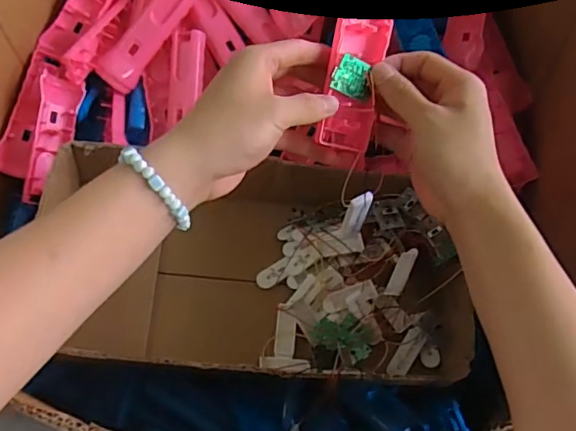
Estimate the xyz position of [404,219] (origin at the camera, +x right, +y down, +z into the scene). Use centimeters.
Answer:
(12.7, 0.5, 59.7)

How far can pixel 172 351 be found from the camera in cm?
55.1

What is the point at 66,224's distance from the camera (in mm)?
299

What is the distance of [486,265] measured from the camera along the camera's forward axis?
34.0 cm

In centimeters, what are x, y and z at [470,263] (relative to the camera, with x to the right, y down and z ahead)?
(11.9, 3.1, 35.5)

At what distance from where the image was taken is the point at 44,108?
2.087ft

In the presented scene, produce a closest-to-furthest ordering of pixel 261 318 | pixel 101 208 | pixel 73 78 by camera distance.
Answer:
1. pixel 101 208
2. pixel 261 318
3. pixel 73 78

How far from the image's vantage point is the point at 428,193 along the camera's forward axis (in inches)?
14.91

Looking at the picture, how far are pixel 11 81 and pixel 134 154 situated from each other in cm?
42.7

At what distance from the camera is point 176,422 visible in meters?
0.53

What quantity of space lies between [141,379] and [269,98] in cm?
33.2

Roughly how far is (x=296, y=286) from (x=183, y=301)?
12.3cm

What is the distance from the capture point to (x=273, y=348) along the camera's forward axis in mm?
564

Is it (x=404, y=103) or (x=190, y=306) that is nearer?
(x=404, y=103)

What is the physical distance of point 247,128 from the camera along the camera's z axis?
332mm

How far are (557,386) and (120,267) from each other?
253 mm

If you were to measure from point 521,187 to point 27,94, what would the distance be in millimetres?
605

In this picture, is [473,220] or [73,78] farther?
[73,78]

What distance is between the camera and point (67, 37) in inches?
27.15

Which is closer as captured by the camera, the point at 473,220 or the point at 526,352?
the point at 526,352

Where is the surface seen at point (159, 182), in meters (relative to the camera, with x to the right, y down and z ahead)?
(-0.074, -0.019, 0.315)

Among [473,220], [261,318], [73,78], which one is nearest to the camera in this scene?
[473,220]

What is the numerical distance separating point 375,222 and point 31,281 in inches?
15.46
